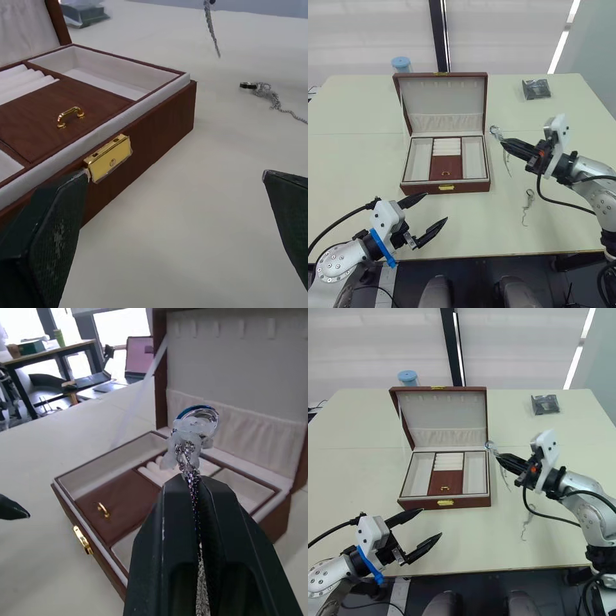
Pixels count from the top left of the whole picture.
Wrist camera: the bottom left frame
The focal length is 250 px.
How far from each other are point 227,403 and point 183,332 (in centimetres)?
10.8

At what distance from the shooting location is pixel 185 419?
11.5 cm

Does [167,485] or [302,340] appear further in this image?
[302,340]

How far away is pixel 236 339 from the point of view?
9.82 inches

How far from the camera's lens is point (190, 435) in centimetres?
10.7

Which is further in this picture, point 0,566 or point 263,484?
point 0,566

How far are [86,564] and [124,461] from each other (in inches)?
5.88

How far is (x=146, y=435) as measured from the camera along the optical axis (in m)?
0.38

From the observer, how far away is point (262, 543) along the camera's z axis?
62 mm

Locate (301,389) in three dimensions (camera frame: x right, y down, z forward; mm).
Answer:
(129, -64, 208)

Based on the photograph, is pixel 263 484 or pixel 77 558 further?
pixel 77 558

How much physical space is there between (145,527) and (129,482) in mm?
210

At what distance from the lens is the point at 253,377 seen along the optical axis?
24.6cm

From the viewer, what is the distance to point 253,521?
6.8 cm

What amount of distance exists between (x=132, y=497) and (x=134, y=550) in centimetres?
19.2

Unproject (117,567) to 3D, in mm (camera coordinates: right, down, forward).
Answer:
(-28, 82, 196)

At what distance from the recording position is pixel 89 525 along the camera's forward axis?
0.787 feet
